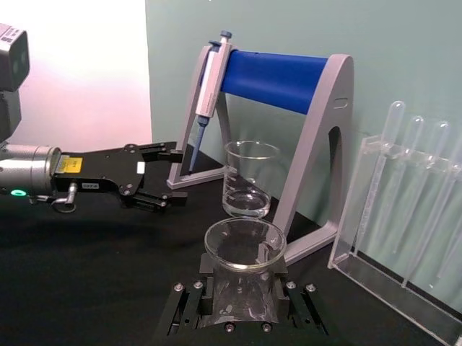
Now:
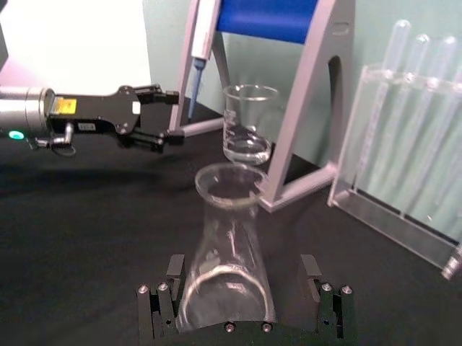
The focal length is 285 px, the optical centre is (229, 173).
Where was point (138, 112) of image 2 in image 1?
[142, 171]
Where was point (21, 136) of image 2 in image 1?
[23, 194]
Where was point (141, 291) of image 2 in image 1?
on the gripper
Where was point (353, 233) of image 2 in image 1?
[355, 302]
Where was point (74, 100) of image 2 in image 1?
[80, 159]
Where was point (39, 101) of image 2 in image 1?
[45, 161]
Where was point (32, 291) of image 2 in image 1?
out of view
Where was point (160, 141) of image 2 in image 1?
[163, 203]
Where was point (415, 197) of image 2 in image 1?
[415, 264]
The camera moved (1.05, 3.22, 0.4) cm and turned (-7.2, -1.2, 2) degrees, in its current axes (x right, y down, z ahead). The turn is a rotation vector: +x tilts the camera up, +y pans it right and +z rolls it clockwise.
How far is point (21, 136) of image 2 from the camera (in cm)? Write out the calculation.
Same point in image 1: (23, 194)
Lens distortion: small
Corrected for the turn = (23, 194) rotated by (7.2, 1.2, -2) degrees = (33, 165)
Parallax in y = 165 - 136 = 29 px
Pixels from centre = 165 - 173 = -8 px
Depth = (focal length * move down - pixels from centre * move ahead) / parallax = (285 * 3.22 - (-8) * 0.4) / 29 = (917.7 - (-3.2)) / 29 = 920.9 / 29 = 31.8 cm
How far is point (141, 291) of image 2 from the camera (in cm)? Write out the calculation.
Same point in image 1: it moves with the camera, so can't triangulate
Estimated depth ≈ 13.4 cm
